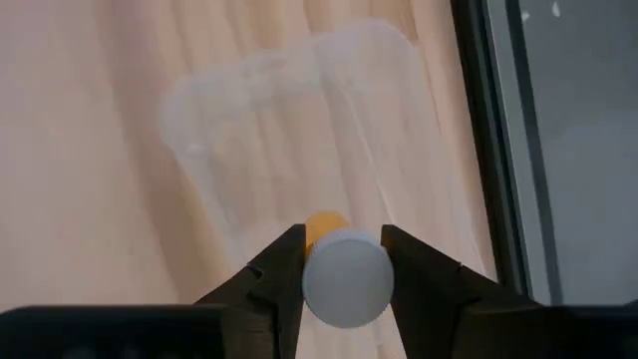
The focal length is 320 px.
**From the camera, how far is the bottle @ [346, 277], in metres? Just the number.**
0.088

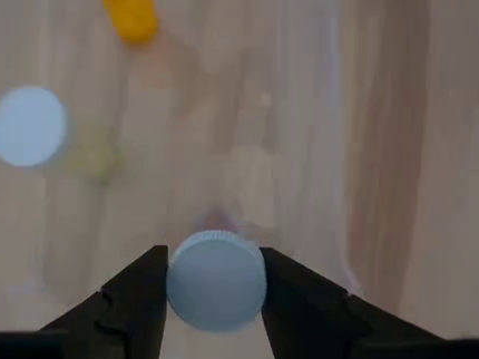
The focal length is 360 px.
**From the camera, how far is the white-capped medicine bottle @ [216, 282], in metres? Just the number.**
0.089

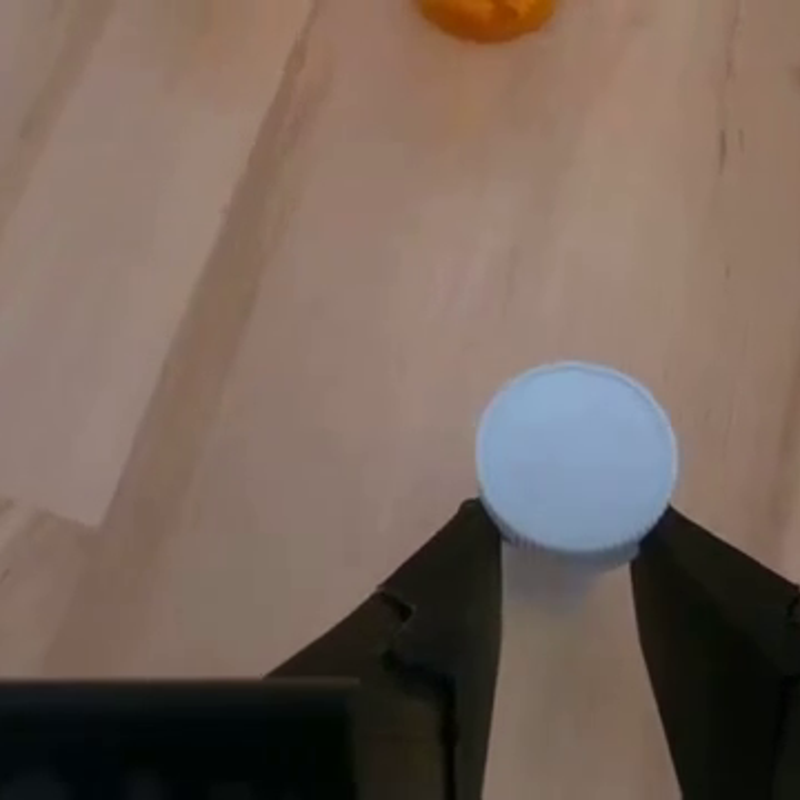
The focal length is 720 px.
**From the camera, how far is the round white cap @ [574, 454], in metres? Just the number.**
0.091

